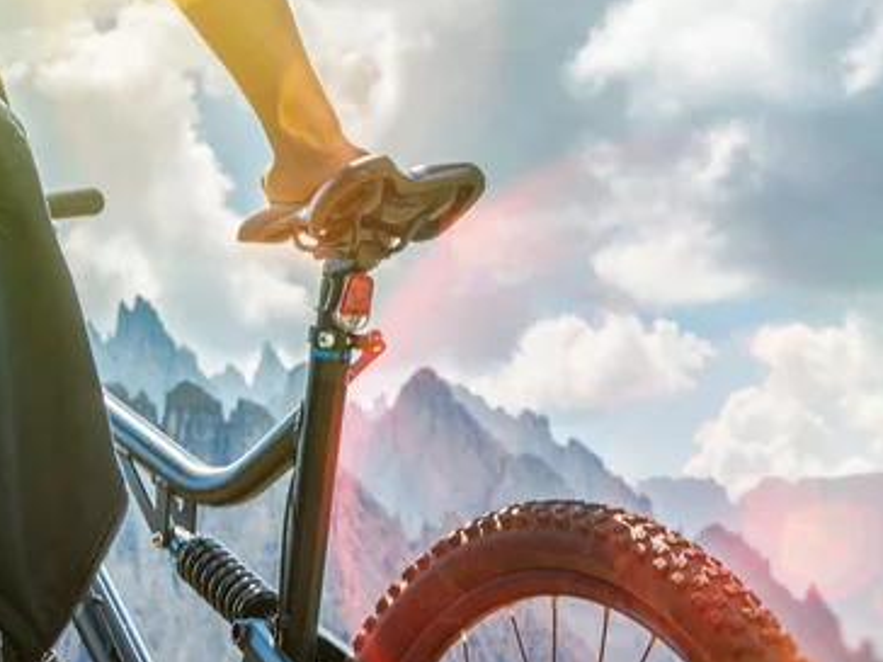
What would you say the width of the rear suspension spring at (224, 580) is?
0.05 m
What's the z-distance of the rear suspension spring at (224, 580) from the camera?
1.84 m
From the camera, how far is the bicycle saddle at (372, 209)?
1.59 m
